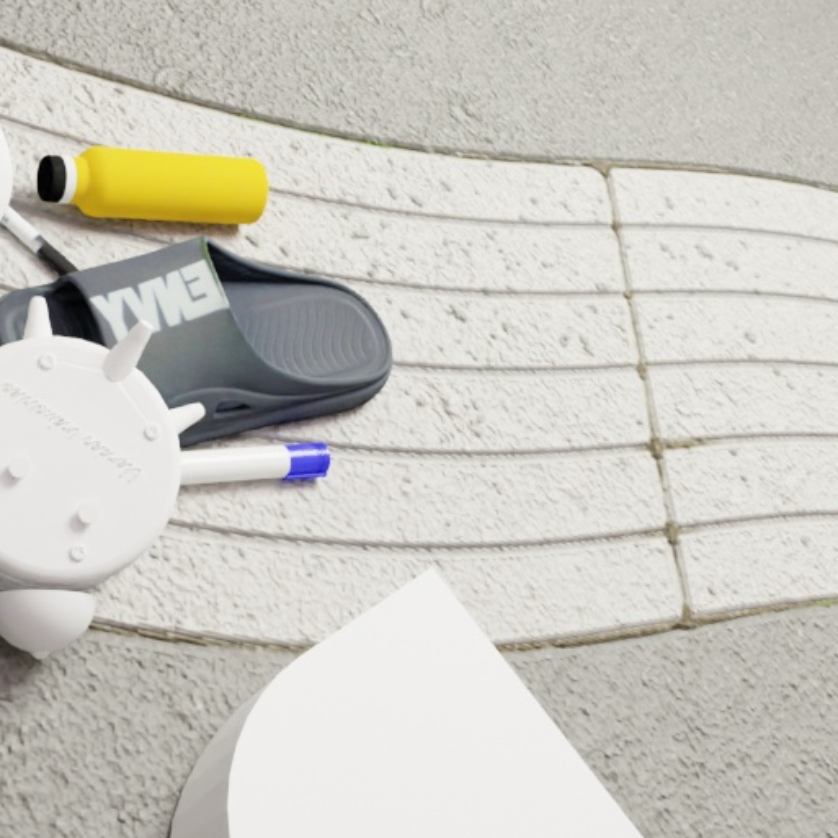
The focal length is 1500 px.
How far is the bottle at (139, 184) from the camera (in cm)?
92.9
